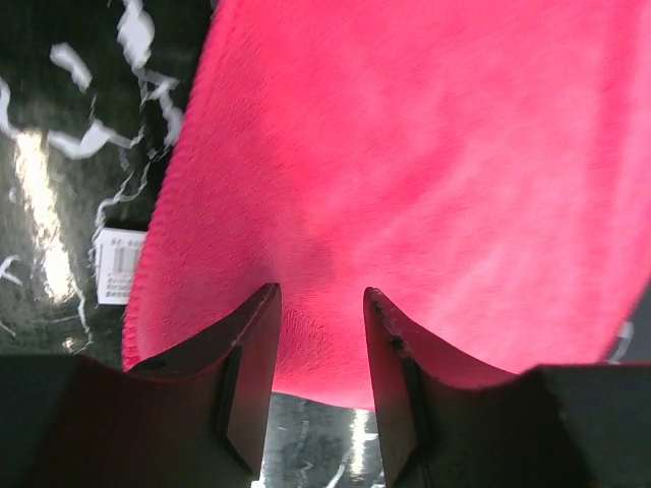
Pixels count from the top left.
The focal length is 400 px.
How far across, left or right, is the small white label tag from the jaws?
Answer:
6.8 cm left.
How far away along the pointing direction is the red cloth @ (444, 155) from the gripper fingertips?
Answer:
5.3 cm.
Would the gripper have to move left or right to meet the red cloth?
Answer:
Right.
